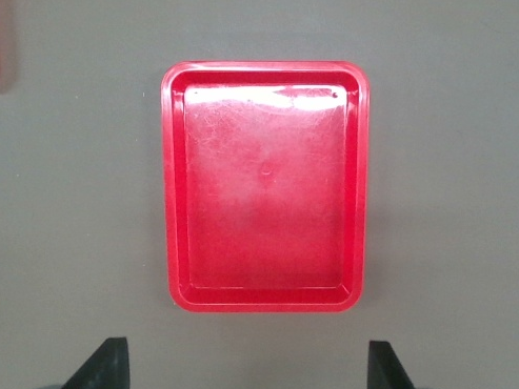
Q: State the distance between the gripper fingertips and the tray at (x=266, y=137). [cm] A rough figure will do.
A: Distance is 42 cm.
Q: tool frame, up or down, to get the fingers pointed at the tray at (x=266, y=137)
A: Go up.
